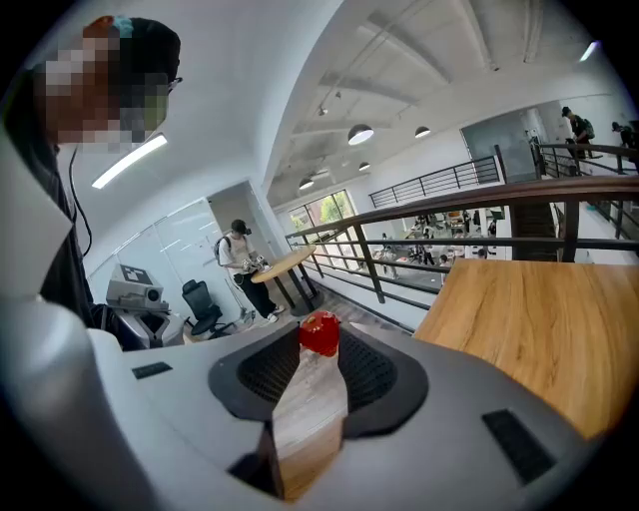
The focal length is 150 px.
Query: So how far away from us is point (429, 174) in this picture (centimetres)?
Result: About 354 cm.
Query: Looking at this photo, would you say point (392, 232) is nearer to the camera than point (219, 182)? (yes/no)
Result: No.
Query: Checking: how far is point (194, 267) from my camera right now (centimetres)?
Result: About 181 cm.
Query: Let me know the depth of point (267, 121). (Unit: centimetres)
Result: About 115 cm.
